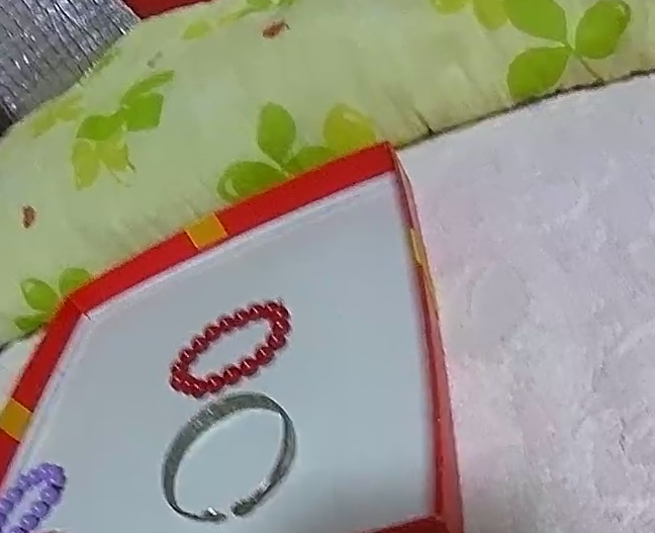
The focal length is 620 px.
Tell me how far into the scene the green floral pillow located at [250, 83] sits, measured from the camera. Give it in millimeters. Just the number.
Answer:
437
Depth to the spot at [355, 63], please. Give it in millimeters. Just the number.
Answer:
417
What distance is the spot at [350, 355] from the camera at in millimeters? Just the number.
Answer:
271
